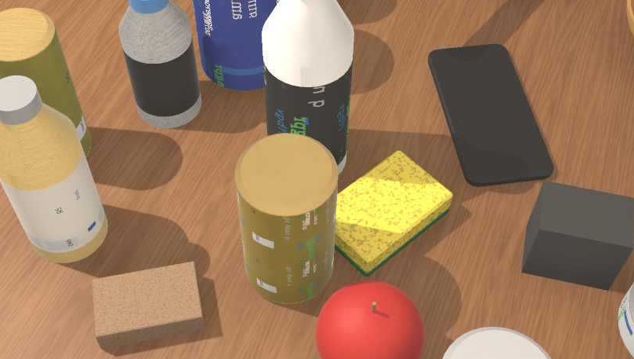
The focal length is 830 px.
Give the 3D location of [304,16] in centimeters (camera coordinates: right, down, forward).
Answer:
(-0.8, -10.7, 54.3)

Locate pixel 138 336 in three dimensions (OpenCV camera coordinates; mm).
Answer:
(-124, 110, 580)

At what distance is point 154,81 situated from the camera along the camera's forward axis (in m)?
0.66

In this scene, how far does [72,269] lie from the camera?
622 mm

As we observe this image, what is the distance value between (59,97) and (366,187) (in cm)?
23.9

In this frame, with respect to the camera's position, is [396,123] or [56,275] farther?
[396,123]

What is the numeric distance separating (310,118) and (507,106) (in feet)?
0.66

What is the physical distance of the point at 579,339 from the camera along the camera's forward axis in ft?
1.94

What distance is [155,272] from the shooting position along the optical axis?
23.51 inches

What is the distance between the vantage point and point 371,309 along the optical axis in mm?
530

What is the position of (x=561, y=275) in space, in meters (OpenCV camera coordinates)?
(0.181, 0.071, 0.615)

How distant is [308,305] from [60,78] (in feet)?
0.81

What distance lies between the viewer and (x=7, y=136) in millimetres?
526

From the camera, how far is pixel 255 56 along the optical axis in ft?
2.27

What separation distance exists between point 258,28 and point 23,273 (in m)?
0.26

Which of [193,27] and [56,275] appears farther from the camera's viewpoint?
[193,27]

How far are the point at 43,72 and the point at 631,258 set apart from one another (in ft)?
1.50

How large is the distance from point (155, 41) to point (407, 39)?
252mm

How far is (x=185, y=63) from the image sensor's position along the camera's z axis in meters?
0.66

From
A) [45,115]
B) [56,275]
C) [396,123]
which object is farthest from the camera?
[396,123]

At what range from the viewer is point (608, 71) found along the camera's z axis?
0.75m

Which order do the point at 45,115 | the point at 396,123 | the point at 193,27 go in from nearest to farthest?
the point at 45,115 → the point at 396,123 → the point at 193,27
